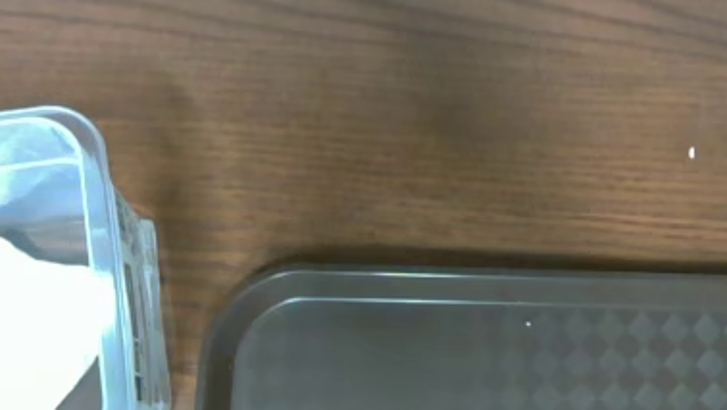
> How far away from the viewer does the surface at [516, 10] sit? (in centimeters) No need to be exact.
Approx. 38 cm
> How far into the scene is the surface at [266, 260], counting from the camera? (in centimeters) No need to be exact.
Approx. 32 cm
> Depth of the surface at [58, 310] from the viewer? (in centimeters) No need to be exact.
Approx. 30 cm
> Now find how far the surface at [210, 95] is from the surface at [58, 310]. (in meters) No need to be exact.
Approx. 0.14 m
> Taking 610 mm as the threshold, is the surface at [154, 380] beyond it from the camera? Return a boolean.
False
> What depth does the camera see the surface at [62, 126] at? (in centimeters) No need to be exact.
Approx. 24 cm
